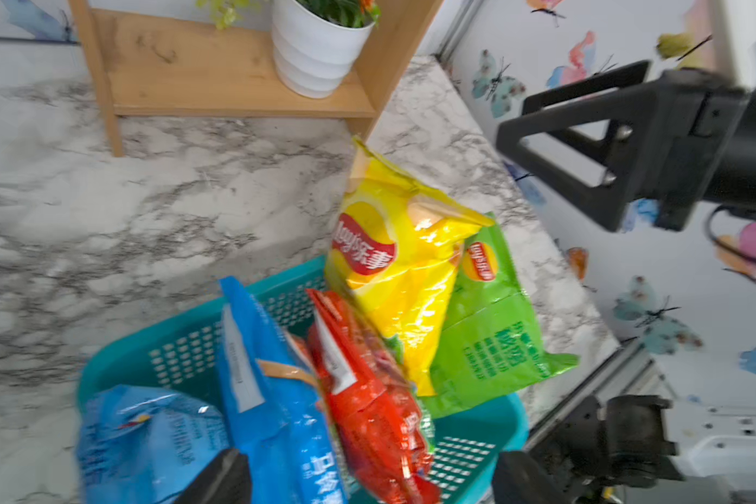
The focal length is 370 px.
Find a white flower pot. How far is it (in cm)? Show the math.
Position in the image: (319, 46)
Edge pixels: (271, 31), (352, 65)
Apparent size = √((352 − 271)² + (65 − 31)²) = 88 px
Real size ≈ 10.6 cm
Depth = focal length × real size / apparent size = 370 × 10.6 / 88 = 44.6 cm
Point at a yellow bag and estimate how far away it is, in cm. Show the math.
Position in the image: (403, 227)
Edge pixels: (331, 247), (452, 289)
Apparent size = √((452 − 331)² + (289 − 247)²) = 128 px
Real size ≈ 11.0 cm
Depth = focal length × real size / apparent size = 370 × 11.0 / 128 = 31.8 cm
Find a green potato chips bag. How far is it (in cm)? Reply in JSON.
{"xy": [489, 358], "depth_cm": 34.2}
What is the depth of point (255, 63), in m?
0.508
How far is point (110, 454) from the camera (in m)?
0.192
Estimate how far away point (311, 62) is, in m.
0.456
